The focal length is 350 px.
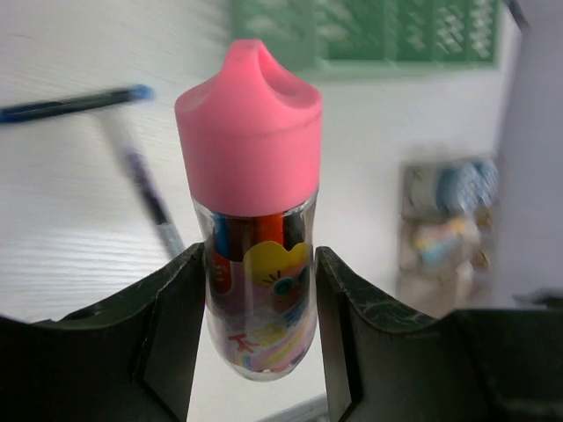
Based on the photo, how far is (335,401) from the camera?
94mm

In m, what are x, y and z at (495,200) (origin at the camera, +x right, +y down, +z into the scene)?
(0.494, -0.030, 0.765)

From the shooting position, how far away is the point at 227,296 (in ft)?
0.410

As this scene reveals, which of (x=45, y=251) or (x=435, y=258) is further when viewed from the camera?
(x=435, y=258)

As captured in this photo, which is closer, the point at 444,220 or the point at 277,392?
the point at 277,392

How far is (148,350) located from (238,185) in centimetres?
4.9

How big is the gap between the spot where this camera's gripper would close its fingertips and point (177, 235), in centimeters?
13.5

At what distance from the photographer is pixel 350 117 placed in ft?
1.286

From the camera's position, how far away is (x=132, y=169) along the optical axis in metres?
0.234

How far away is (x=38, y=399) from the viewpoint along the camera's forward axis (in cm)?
4.6

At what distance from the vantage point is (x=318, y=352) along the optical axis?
16.23 inches

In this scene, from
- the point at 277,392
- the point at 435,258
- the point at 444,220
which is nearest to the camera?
the point at 277,392

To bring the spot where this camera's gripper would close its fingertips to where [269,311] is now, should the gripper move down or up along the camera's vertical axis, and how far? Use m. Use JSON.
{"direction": "down", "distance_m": 0.018}

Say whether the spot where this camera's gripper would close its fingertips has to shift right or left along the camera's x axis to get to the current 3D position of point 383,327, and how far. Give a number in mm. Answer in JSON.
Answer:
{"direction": "right", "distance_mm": 24}

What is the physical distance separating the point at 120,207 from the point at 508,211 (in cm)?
80.1

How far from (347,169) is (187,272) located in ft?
1.054

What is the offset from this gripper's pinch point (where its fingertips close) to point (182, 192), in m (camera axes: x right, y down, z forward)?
(-0.065, -0.033, 0.114)

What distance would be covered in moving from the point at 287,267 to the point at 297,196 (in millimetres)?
26

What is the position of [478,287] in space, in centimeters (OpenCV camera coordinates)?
(39.1, 14.2, 65.8)

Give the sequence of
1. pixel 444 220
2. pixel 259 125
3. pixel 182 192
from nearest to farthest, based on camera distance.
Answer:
pixel 259 125 < pixel 182 192 < pixel 444 220

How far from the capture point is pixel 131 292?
9.2cm

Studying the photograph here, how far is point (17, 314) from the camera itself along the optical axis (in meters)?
0.200

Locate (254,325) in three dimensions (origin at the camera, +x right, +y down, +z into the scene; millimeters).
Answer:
(-7, 41, 127)

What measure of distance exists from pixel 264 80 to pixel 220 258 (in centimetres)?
5.9

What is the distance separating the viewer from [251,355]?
0.134 metres

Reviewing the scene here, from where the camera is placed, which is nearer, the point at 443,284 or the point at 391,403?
the point at 391,403

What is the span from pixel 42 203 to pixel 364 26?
0.315 m
